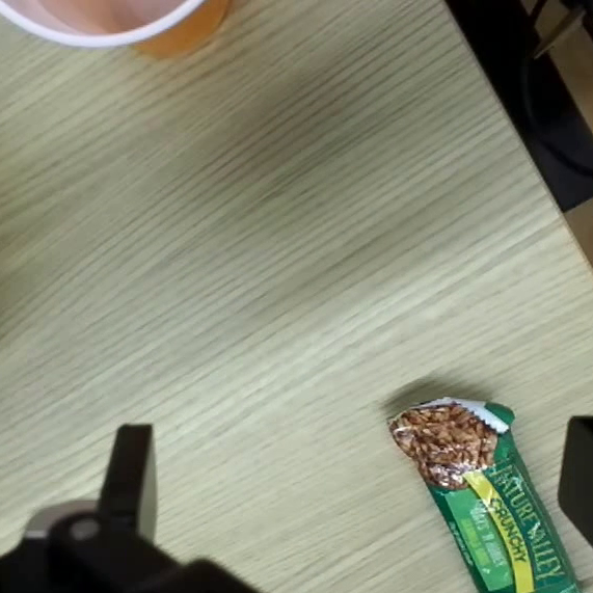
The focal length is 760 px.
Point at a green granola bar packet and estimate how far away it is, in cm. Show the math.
Location: (452, 432)
Endpoints: (455, 539), (537, 494)
Size in pixels = sqrt((537 - 455)^2 + (539 - 494)^2) = 94 px
Actual size ≈ 4.1 cm
Depth = focal length * actual size / size in pixels = 760 * 4.1 / 94 = 33.1 cm
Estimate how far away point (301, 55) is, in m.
0.33
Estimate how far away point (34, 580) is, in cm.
11.1
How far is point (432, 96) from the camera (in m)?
0.32
